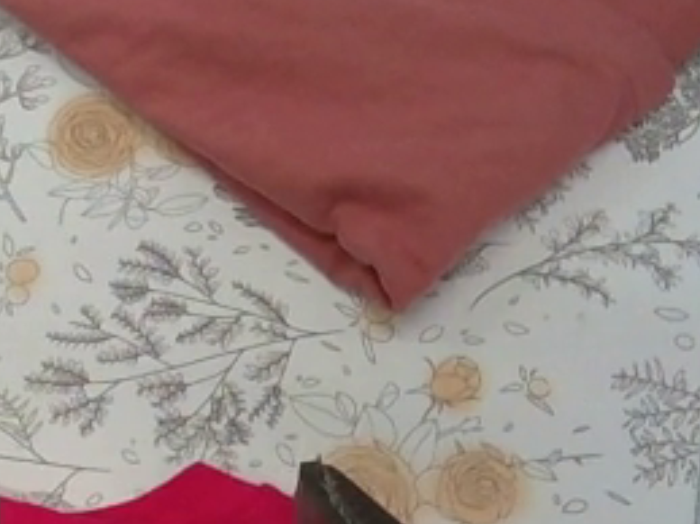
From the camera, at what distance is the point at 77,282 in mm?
405

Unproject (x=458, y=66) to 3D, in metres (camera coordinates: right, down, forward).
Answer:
(0.039, -0.073, 0.419)

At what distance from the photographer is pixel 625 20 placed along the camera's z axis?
43.3cm

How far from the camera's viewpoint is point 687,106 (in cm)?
44.8

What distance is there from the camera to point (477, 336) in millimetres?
405

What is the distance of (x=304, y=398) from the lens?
0.39 metres

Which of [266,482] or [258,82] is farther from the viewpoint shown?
[258,82]

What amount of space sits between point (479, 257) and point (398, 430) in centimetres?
7.5

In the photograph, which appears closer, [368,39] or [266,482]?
[266,482]

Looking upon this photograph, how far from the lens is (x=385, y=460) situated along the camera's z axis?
38.4cm

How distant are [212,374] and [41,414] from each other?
6.6cm

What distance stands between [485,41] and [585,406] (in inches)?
5.57

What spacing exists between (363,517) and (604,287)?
31.0cm

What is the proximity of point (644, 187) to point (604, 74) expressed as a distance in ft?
0.15

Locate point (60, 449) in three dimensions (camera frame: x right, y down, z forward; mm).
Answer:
(-106, 69, 378)

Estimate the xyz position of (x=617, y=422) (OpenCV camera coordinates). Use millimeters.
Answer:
(93, 58, 395)

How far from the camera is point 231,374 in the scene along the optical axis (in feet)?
1.29

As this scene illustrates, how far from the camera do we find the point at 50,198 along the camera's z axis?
0.42m

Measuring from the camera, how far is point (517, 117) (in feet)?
1.34

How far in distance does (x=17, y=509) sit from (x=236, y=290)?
0.384ft
